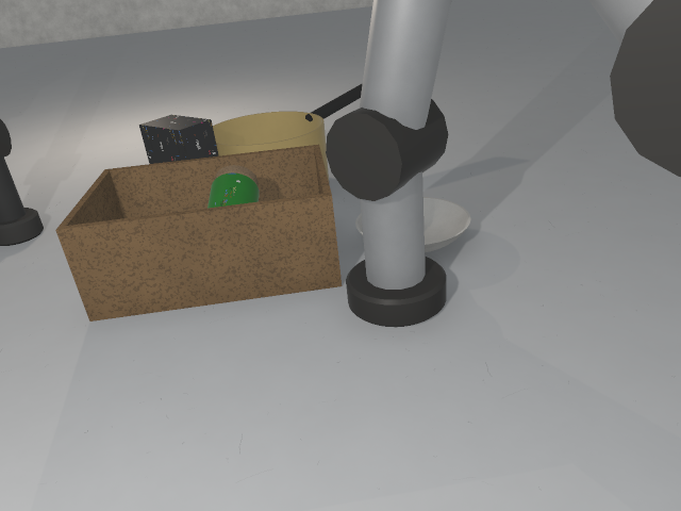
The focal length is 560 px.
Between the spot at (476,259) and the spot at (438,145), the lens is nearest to the spot at (438,145).
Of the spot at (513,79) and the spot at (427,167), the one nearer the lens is the spot at (427,167).
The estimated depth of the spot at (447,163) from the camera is 1036mm.
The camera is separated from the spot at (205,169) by 797mm.
